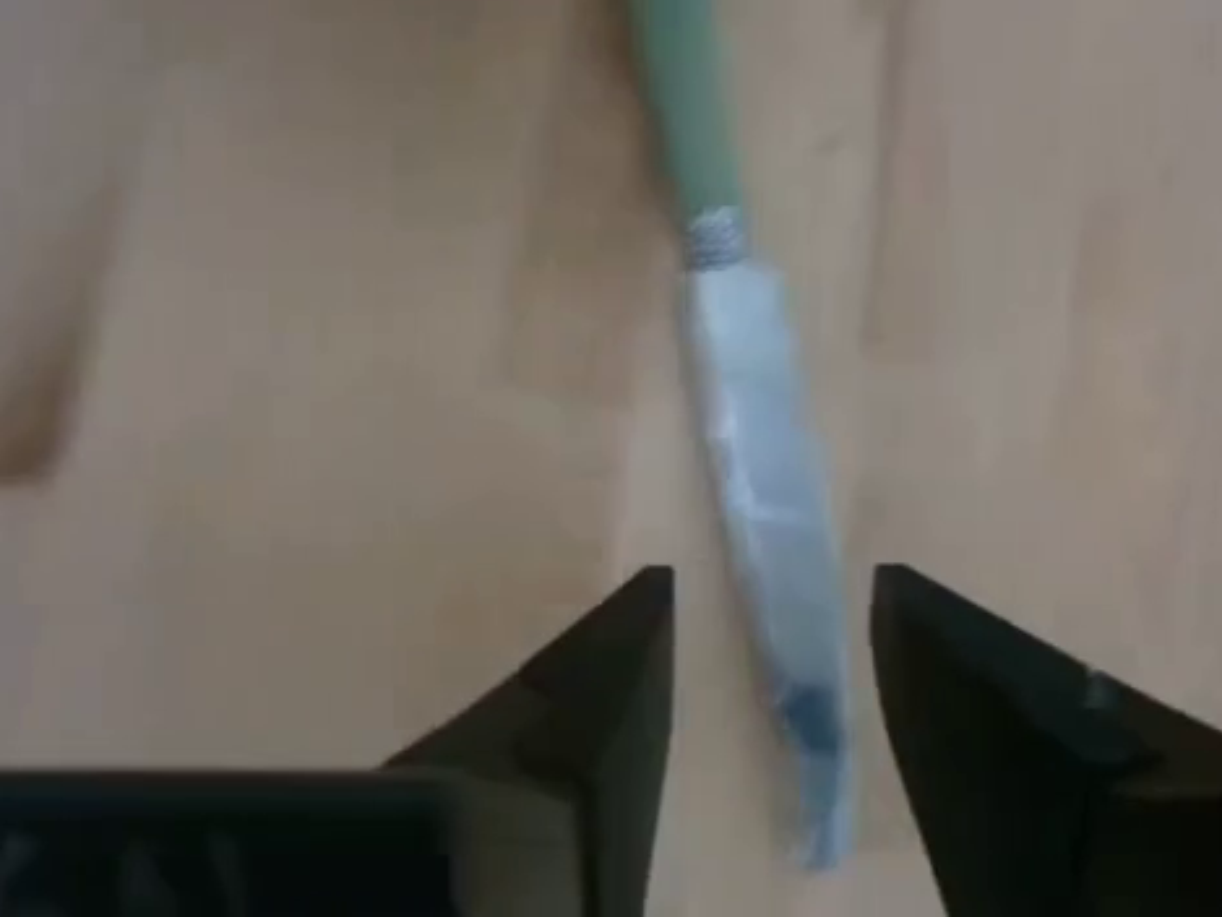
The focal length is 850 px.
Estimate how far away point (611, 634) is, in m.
0.082
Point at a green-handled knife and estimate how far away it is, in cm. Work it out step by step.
Position in the image: (741, 334)
Opposite edges: (705, 429), (807, 406)
Size in pixels = sqrt((807 - 705)^2 + (429 - 406)^2) = 105 px
Actual size ≈ 2.1 cm
Distance = focal length * actual size / size in pixels = 850 * 2.1 / 105 = 17.0 cm
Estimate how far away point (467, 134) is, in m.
0.156
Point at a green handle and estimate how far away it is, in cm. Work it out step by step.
Position in the image: (694, 84)
Opposite edges: (653, 102), (720, 93)
Size in pixels = sqrt((720 - 653)^2 + (102 - 93)^2) = 68 px
Actual size ≈ 1.4 cm
Distance = focal length * actual size / size in pixels = 850 * 1.4 / 68 = 17.5 cm
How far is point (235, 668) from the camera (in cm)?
13.8
